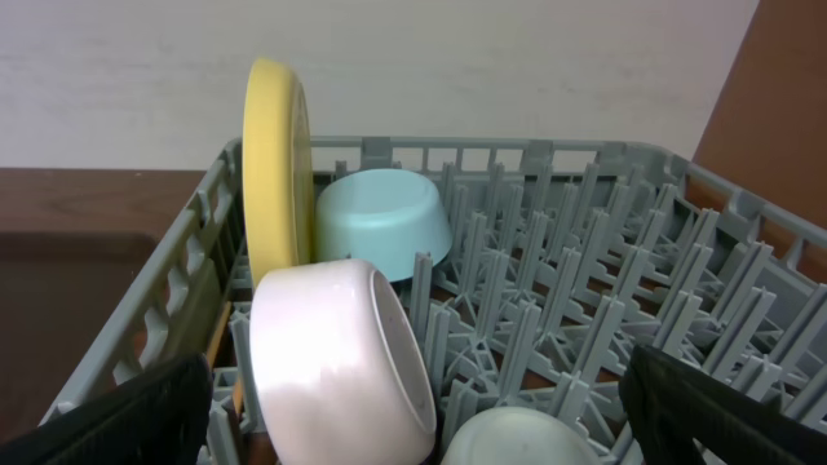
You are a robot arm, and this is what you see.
Q: How far should I advance the hand so its fingertips are level with the cup at (518,438)? Answer in a sentence.
A: The approach-axis offset between the TCP and the cup at (518,438) is 1.3 inches.
Q: Left or right of the gripper: the cup at (518,438)? Answer in a sentence.
A: The cup at (518,438) is positioned to the gripper's right.
